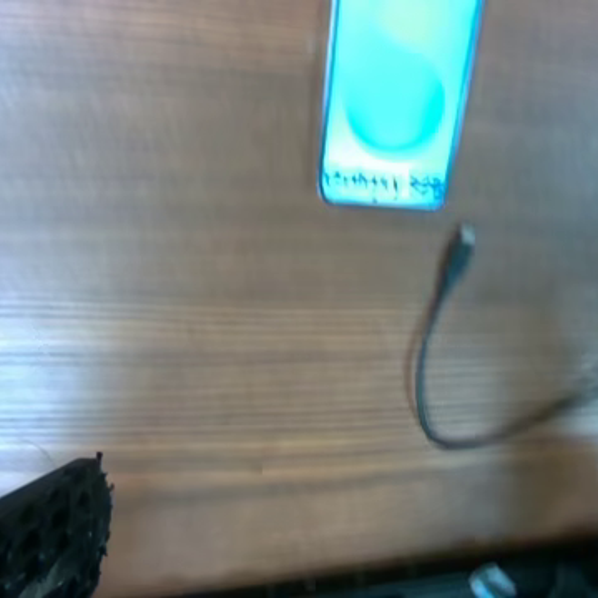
hand lateral shift for the phone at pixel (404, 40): Right by 1.7 centimeters.
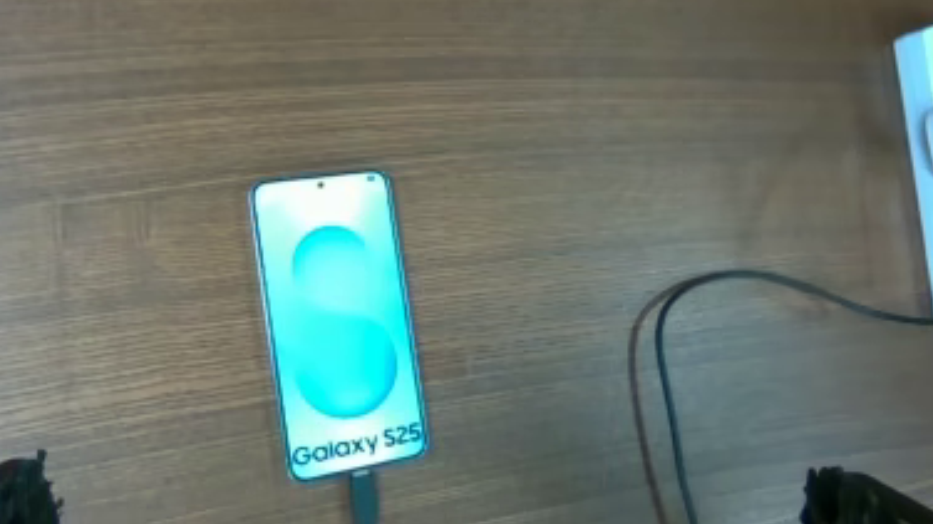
hand lateral shift for the phone: Left by 5.4 centimeters.
